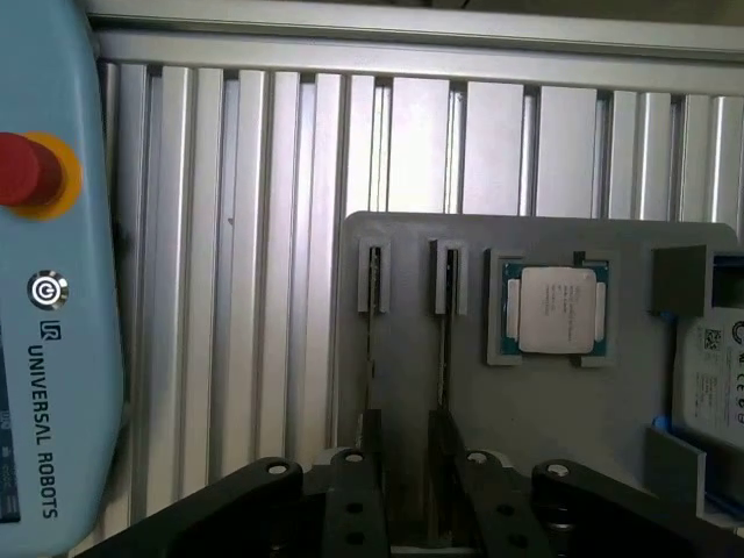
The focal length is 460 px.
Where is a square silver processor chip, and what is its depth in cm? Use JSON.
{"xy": [559, 295], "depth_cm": 22.2}
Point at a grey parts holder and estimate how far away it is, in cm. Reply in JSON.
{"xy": [549, 407], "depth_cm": 23.7}
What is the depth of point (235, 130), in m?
0.24
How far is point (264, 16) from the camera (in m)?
0.24
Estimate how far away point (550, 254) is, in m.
0.24
